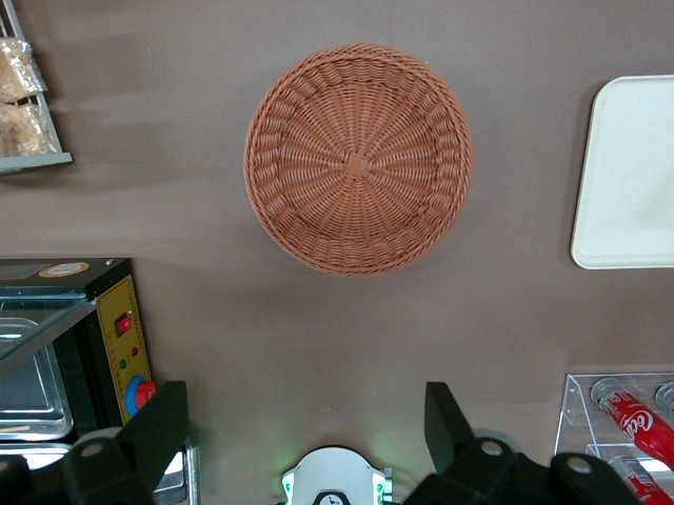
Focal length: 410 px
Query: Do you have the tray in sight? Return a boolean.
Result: True
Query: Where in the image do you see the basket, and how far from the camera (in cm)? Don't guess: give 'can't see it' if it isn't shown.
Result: [358, 158], 56.3 centimeters
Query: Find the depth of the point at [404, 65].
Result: About 48.1 centimeters.
